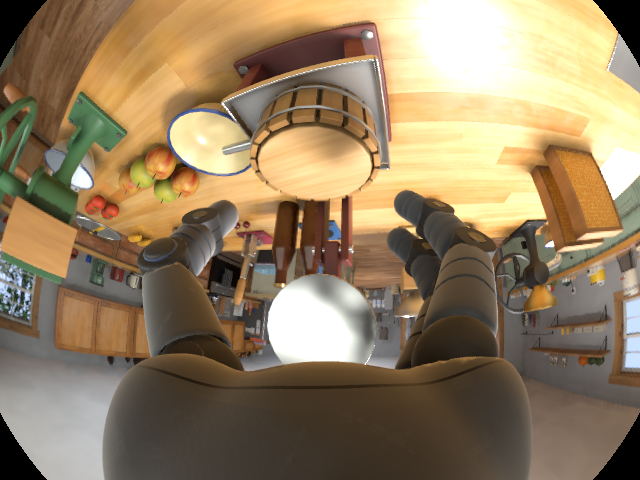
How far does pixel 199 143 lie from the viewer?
0.325m

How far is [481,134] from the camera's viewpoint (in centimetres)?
27.4

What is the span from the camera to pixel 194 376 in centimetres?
3.2

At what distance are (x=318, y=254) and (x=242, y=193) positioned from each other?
0.355m

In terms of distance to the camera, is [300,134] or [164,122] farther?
[164,122]

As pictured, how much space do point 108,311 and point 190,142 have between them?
126.80 inches

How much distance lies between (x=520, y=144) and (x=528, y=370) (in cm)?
440.7

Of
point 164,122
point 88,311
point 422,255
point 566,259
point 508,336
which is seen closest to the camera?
point 422,255

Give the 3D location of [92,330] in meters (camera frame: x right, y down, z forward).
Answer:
(-2.906, 1.156, 1.526)

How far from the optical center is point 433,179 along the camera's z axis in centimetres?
41.7

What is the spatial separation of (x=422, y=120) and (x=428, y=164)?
0.377 ft

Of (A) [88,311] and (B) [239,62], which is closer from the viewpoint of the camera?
(B) [239,62]

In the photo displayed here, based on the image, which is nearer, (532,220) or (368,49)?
(368,49)

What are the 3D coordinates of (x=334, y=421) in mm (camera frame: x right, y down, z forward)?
(2, 23, 21)

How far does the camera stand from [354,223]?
655 mm

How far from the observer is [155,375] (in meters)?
0.028

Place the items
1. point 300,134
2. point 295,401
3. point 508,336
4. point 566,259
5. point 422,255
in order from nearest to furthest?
point 295,401 < point 422,255 < point 300,134 < point 566,259 < point 508,336

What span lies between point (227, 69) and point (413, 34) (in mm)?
238

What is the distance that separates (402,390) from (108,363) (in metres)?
4.041

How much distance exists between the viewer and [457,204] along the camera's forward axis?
1.627 ft

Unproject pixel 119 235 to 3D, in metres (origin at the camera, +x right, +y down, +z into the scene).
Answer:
(-1.288, -0.029, 0.991)

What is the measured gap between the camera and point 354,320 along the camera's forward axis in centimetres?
18.5

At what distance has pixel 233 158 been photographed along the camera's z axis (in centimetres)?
35.3
